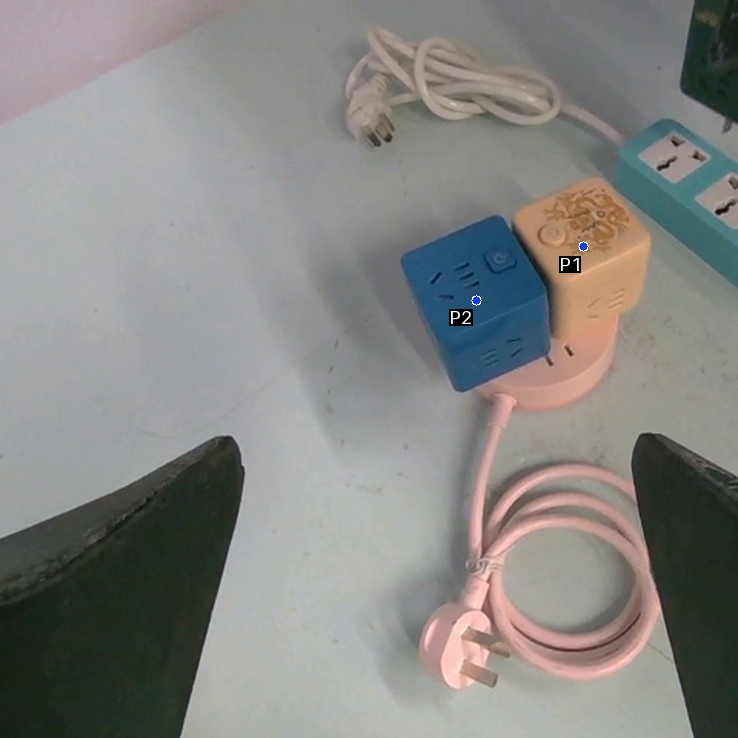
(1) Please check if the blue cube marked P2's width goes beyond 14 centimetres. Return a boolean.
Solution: False
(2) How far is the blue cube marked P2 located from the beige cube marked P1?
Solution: About 6.1 centimetres
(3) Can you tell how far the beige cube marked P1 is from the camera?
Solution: About 32.9 centimetres
